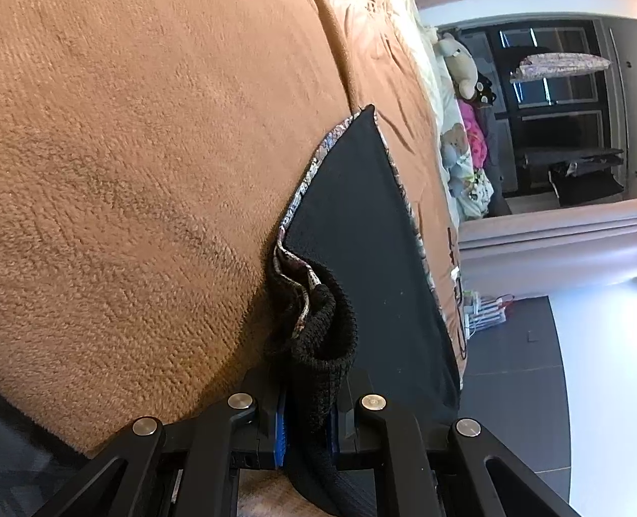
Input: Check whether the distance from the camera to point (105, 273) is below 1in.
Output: No
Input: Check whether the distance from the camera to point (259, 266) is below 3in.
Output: No
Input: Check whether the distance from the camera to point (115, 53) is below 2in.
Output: No
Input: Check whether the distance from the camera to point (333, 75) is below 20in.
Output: Yes
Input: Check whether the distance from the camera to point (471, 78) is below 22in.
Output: No
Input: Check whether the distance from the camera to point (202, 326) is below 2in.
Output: No
